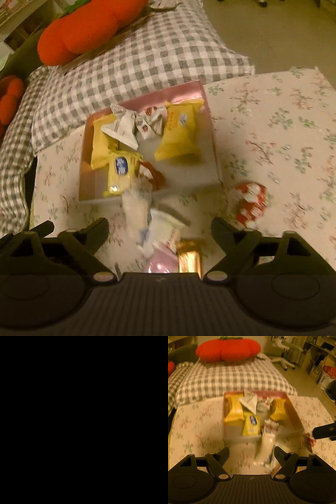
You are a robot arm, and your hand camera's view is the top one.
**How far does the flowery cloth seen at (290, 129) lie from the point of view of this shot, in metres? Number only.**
0.286

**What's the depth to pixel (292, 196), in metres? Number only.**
0.251

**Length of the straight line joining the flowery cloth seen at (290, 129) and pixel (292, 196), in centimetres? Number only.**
12.0

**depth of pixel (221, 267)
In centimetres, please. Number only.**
6.1

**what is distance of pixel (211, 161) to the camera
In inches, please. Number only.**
12.2

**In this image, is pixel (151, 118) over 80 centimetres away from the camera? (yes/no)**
no

